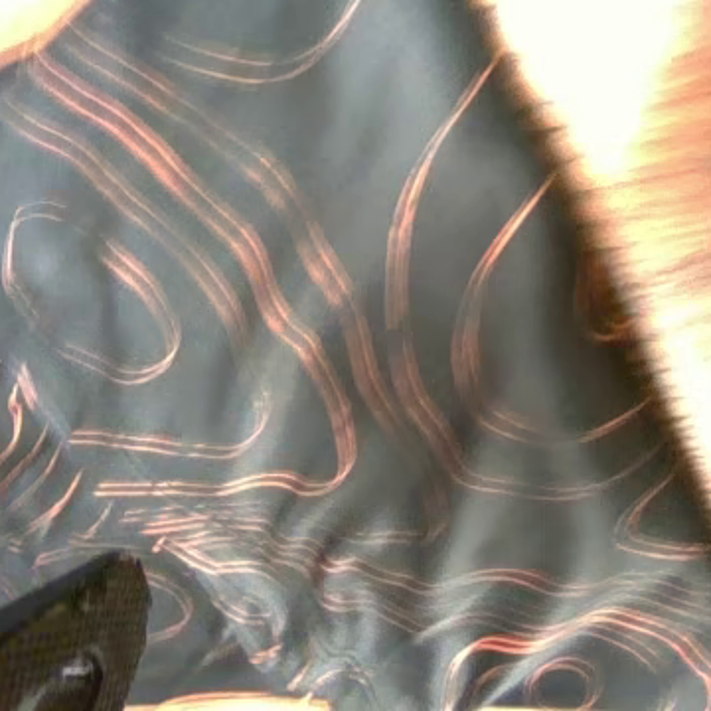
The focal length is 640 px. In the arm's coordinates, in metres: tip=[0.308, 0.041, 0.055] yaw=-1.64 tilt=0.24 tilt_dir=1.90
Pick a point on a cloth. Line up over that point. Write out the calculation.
Cloth: pixel (224, 334)
Going straight down, the gripper lands at: (506, 371)
Offset right in the picture ≈ -0.072 m
Offset up in the picture ≈ -0.001 m
Picture right, in the arm's axes = (cos(yaw), sin(yaw)) = (cos(-1.64), sin(-1.64)) = (-0.069, -0.998)
Picture up, in the arm's axes = (-sin(yaw), cos(yaw)) = (0.998, -0.069)
Move = offset right × picture right + offset up × picture up = -0.072 × (-0.069, -0.998) + (-0.001) × (0.998, -0.069) = (0.004, 0.072) m
Goal = tip + move = (0.308, 0.041) + (0.004, 0.072) = (0.312, 0.113) m
Distance to move = √(0.004² + 0.072²) = 0.072 m
Already lined up (within 0.02 m)? 0.072 ≥ 0.02, so no
